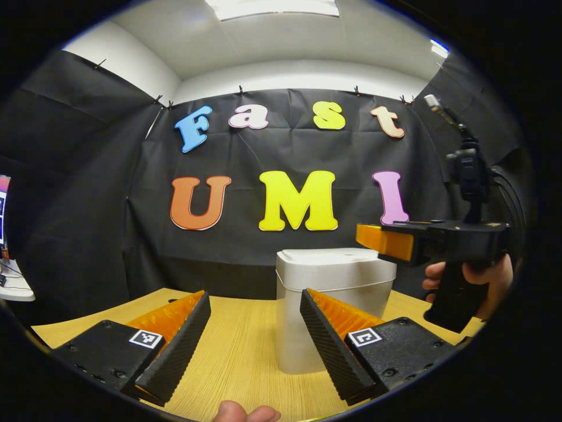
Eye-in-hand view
**Question:** How far does the camera sit from pixel (124, 276)?
A. 393mm
B. 615mm
**Answer:** B. 615mm

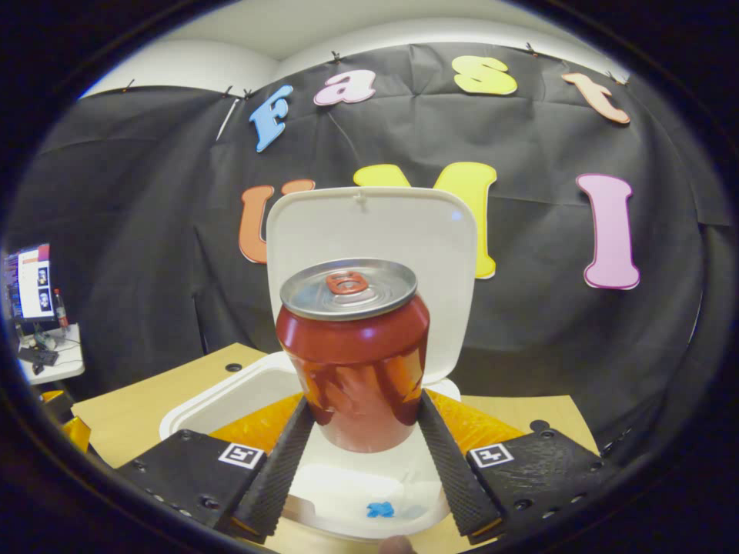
**Question:** How far does the camera sit from pixel (485, 407)?
A. 252mm
B. 478mm
**Answer:** B. 478mm

